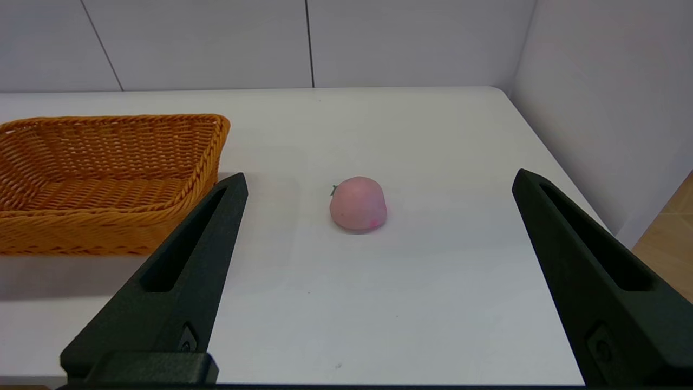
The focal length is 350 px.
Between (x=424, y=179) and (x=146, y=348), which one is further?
(x=424, y=179)

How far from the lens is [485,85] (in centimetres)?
66.6

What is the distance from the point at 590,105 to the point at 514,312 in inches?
12.90

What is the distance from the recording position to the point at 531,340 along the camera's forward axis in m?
0.267

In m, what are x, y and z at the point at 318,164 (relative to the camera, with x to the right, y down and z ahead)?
(-0.039, -0.044, 0.467)

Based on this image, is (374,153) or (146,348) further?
(374,153)

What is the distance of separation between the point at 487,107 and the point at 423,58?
0.498ft

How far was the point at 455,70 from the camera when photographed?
25.91 inches

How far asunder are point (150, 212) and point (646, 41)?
52.3 cm

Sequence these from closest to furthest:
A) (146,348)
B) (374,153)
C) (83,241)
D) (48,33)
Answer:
(146,348) < (83,241) < (374,153) < (48,33)

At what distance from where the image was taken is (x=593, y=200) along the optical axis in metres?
0.447

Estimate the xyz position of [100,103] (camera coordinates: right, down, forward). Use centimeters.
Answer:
(-46.5, -17.7, 65.4)

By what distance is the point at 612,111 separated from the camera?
415 millimetres

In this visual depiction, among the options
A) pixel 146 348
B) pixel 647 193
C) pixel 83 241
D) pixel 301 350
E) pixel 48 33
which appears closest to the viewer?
pixel 146 348

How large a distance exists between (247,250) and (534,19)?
60.7 cm

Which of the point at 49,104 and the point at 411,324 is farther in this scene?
the point at 49,104

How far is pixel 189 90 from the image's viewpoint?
689 millimetres

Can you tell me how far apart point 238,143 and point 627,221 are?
50.5cm

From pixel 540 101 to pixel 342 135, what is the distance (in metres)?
0.338

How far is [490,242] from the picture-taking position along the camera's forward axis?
1.139 ft

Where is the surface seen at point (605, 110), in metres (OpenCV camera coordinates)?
(0.318, -0.106, 0.427)

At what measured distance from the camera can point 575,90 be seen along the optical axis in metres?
0.487

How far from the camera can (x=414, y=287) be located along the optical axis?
12.14 inches
